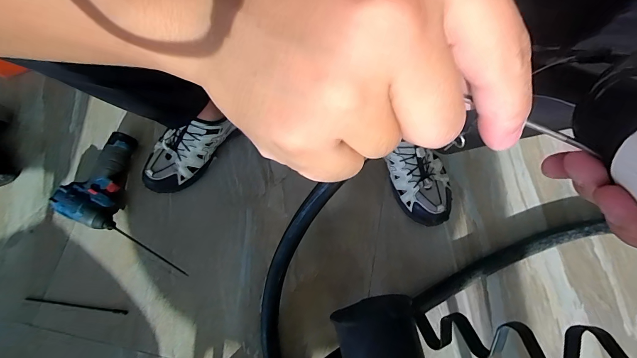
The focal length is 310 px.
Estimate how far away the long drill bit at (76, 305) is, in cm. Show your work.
Edges: (25, 297), (128, 312)
True size ≈ 19.5 cm
Size in the image = √((128 − 25)² + (312 − 297)²) = 104 px
Distance = focal length × true size / size in the image = 310 × 19.5 / 104 = 58.1 cm
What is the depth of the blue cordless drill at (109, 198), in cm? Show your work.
Edges: (51, 207), (187, 274)
True size ≈ 29.9 cm
Size in the image = √((187 − 51)² + (274 − 207)²) = 152 px
Distance = focal length × true size / size in the image = 310 × 29.9 / 152 = 61.0 cm
